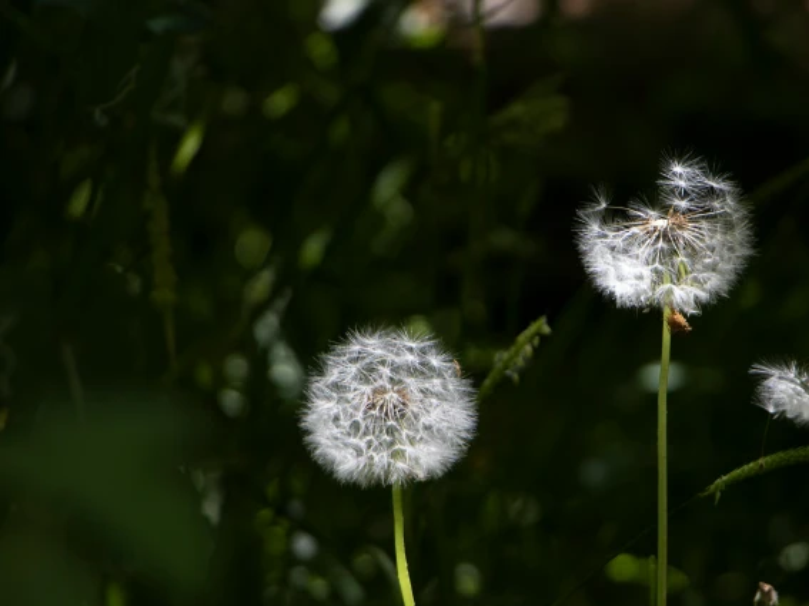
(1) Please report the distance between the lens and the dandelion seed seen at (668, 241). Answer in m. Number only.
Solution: 0.507
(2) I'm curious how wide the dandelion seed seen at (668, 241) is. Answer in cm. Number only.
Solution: 4.4
